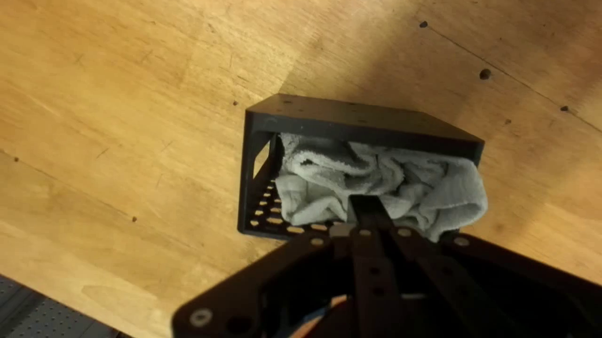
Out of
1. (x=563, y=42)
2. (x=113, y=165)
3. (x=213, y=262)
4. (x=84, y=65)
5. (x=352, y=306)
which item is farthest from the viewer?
(x=213, y=262)

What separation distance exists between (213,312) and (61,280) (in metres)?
0.413

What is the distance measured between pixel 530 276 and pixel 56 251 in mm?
450

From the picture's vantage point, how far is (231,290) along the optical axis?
0.312 feet

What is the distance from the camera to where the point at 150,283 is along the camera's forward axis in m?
0.390

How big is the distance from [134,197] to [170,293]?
0.391ft

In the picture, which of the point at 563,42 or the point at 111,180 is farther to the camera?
the point at 111,180

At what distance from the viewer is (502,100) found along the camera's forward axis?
1.003 feet

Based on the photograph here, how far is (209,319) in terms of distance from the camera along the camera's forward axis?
3.33 inches

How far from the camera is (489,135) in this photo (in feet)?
1.035

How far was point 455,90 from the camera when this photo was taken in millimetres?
306

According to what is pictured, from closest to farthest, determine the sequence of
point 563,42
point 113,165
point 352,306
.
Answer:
point 352,306 < point 563,42 < point 113,165

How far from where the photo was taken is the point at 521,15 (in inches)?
11.22

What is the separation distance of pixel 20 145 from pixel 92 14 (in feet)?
0.517

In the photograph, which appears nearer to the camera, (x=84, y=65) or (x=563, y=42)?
(x=563, y=42)

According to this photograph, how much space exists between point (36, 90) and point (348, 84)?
30.0 centimetres

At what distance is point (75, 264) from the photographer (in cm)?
39.0

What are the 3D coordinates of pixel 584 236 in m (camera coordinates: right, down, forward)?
(0.275, 0.064, 0.337)

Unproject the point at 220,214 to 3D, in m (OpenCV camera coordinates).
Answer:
(-0.085, 0.046, 0.359)

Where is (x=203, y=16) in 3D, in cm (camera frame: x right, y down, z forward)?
(-8.7, -13.6, 30.4)

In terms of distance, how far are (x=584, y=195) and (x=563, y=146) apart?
55mm

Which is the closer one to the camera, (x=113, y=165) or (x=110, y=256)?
(x=113, y=165)

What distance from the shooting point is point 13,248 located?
1.280 feet
